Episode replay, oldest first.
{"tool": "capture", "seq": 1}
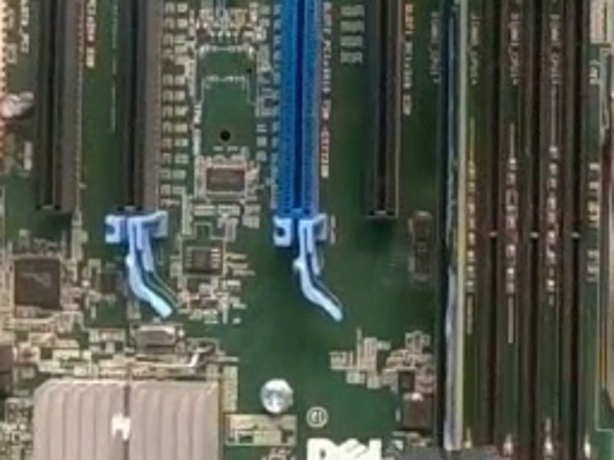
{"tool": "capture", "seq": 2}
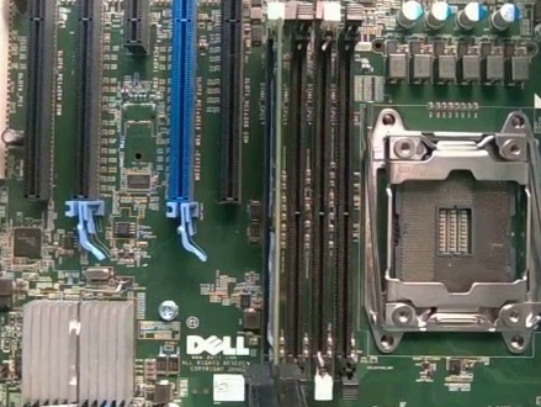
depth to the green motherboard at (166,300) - 208 mm
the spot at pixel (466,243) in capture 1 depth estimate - 237 mm
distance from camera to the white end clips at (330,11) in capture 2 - 191 mm
